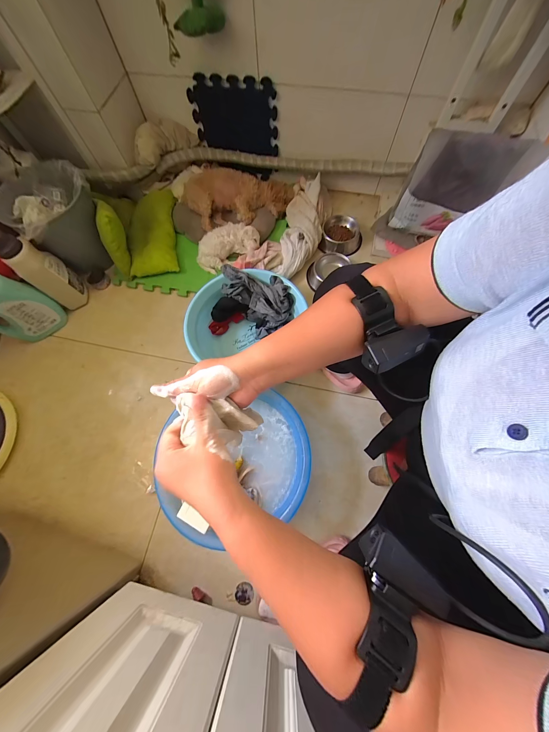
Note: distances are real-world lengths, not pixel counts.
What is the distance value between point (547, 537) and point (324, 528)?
552 mm

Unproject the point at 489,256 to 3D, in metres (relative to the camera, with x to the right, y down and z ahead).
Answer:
(0.167, -0.085, 0.197)

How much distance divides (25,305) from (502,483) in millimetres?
1121

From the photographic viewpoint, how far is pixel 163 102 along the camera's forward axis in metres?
0.88

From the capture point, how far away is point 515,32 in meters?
0.56

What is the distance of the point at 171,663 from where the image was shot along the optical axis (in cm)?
38.1

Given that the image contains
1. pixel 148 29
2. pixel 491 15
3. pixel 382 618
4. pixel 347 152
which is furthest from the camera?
pixel 347 152

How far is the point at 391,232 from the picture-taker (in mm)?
920

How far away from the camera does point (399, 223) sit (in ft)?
2.90

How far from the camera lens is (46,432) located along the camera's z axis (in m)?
0.75

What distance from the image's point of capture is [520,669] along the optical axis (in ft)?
0.55

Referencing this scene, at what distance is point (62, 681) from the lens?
0.32 meters

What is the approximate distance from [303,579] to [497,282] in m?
0.28

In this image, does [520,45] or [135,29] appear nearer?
[520,45]

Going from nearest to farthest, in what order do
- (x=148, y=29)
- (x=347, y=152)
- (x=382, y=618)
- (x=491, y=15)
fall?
(x=382, y=618) → (x=491, y=15) → (x=148, y=29) → (x=347, y=152)

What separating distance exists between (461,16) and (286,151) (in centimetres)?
60.9

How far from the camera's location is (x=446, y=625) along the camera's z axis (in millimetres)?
201

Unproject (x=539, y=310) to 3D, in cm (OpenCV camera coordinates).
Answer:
(18.5, -3.8, 17.6)

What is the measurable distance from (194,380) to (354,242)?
0.88 metres

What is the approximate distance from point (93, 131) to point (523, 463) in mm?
1315

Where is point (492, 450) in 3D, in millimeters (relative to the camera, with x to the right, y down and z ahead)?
(179, 69, 208)

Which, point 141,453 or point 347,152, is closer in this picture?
point 141,453

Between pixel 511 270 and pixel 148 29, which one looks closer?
pixel 511 270
